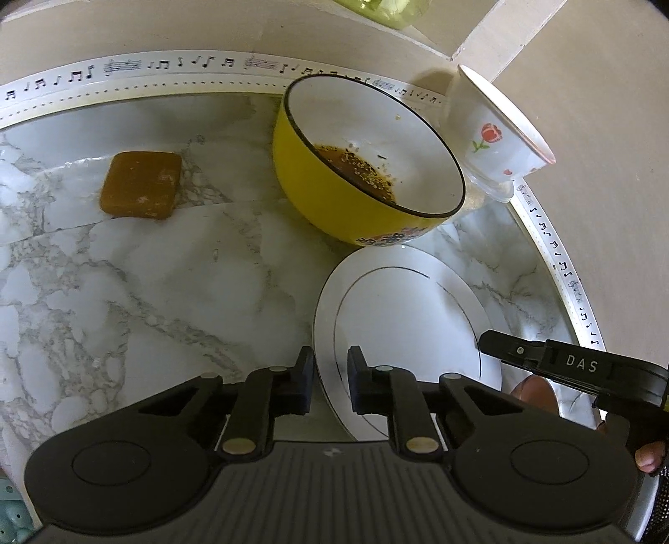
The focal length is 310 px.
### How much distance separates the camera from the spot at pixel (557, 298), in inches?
around 10.0 in

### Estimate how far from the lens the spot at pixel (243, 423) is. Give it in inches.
around 2.7 in

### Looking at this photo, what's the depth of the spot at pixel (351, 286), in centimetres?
around 19.3 cm

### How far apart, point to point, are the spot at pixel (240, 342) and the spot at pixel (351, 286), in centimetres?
around 7.5 cm

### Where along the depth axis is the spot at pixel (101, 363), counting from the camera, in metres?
around 0.122 m

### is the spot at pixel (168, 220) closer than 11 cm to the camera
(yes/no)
no

